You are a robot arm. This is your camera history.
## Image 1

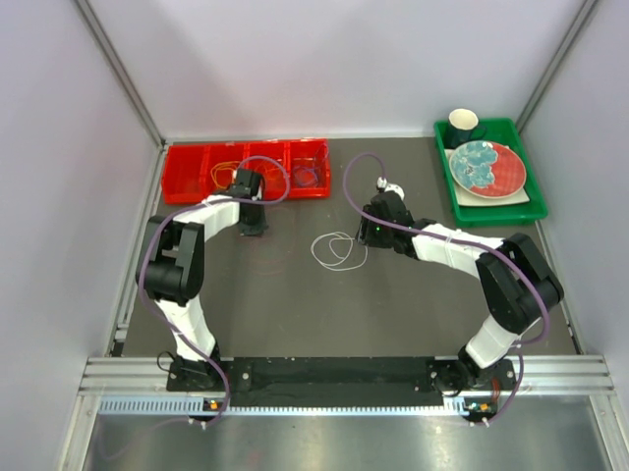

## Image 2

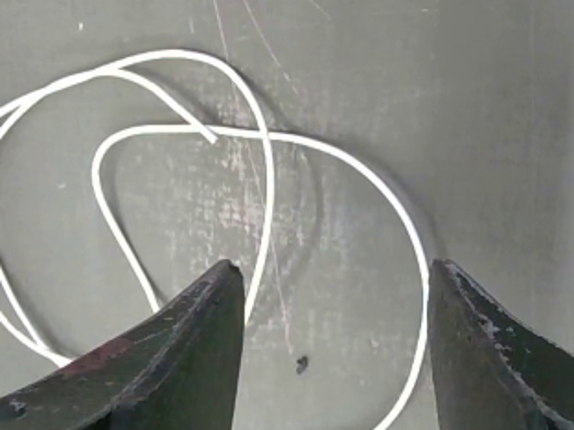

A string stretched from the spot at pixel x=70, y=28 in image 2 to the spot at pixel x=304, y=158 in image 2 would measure 8 cm.
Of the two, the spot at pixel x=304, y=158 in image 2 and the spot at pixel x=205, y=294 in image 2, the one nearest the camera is the spot at pixel x=205, y=294 in image 2.
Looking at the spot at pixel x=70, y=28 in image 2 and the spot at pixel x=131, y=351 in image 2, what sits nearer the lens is the spot at pixel x=131, y=351 in image 2.
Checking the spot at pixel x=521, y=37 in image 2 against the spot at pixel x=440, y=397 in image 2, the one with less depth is the spot at pixel x=440, y=397 in image 2.
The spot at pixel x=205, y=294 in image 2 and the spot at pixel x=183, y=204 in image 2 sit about 9 cm from each other.
